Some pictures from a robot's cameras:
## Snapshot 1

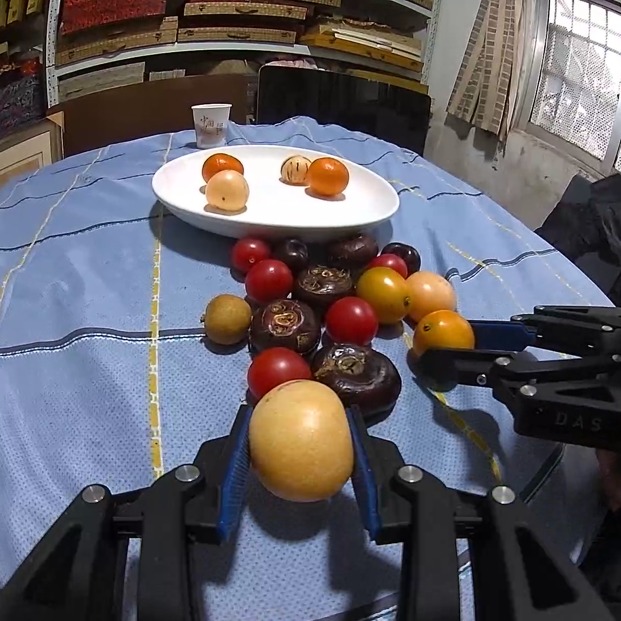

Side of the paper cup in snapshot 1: left.
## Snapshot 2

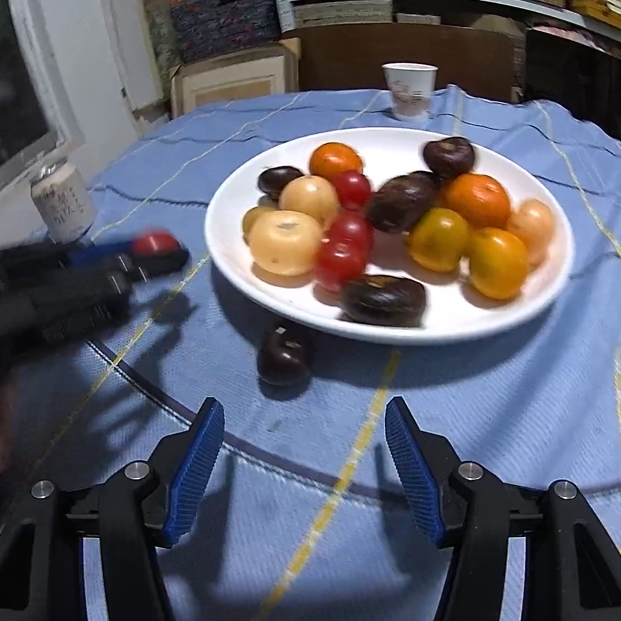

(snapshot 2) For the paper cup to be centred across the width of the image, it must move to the left.
